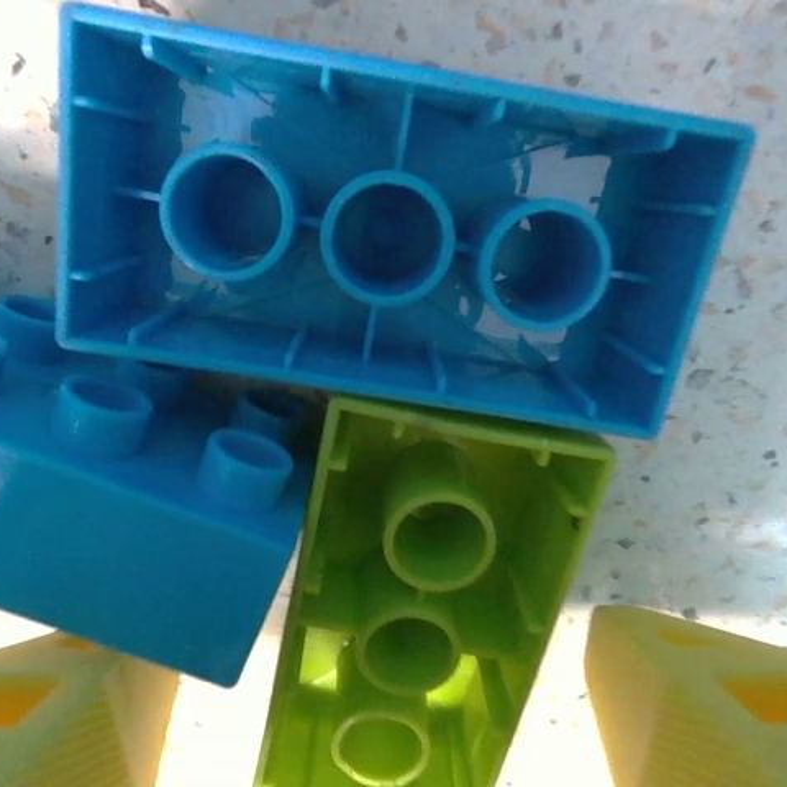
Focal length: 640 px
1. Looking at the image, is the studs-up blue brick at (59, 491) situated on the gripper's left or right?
left
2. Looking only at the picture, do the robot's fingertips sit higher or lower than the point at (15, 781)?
Higher
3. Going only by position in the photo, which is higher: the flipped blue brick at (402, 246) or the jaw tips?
The flipped blue brick at (402, 246)
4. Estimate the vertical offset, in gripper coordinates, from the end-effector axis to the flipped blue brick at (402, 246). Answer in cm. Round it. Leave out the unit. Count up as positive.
5
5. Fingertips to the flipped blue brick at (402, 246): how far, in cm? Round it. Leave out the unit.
6
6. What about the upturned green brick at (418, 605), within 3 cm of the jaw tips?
Yes
